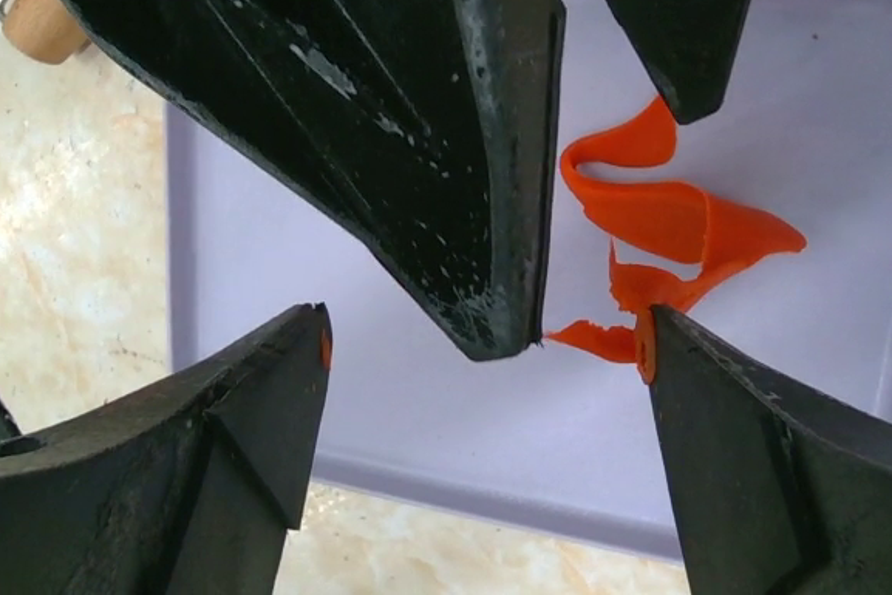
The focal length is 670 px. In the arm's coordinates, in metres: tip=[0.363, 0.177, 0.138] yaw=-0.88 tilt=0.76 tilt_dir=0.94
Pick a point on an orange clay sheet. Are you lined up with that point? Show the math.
Orange clay sheet: at (665, 217)
Where the gripper would land if it went straight down: (557, 240)
Offset right in the image ≈ 0.041 m
Offset up in the image ≈ 0.012 m
Image right, in the arm's axes = (cos(yaw), sin(yaw)) = (cos(-0.88), sin(-0.88)) = (0.637, -0.771)
Image up, in the arm's axes = (-sin(yaw), cos(yaw)) = (0.771, 0.637)
Move = offset right * image right + offset up * image up = 0.041 * (0.637, -0.771) + 0.012 * (0.771, 0.637) = (0.035, -0.024) m
Goal = tip + move = (0.363, 0.177) + (0.035, -0.024) = (0.398, 0.153) m
Distance to move = sqrt(0.035^2 + (-0.024)^2) = 0.042 m
Lined up (within 0.02 m)? 0.042 >= 0.02, so no
